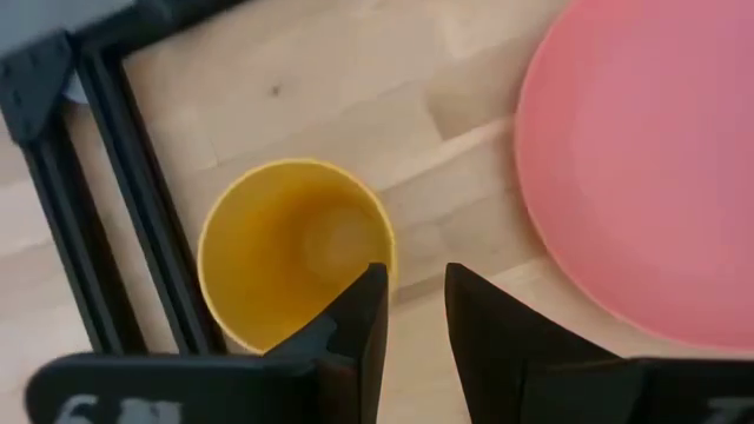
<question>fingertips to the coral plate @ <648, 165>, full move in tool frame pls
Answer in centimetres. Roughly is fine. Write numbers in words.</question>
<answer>right by sixteen centimetres; up by zero centimetres; forward by fourteen centimetres</answer>
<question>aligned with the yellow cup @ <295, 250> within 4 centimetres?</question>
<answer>no</answer>
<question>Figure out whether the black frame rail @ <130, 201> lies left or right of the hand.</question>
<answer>left</answer>
